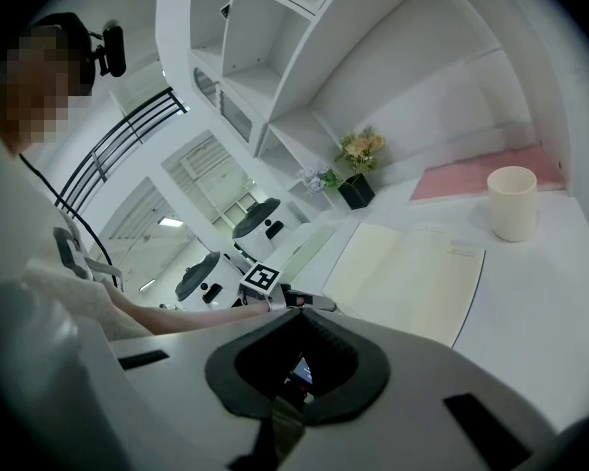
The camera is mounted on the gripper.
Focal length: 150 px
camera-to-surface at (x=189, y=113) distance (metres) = 1.58
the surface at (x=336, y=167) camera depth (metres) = 0.62
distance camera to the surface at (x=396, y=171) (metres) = 0.51
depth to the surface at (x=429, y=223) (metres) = 0.27
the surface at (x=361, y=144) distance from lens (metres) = 0.47
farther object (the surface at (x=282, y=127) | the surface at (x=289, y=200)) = surface at (x=289, y=200)
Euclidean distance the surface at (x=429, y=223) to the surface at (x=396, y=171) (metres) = 0.35
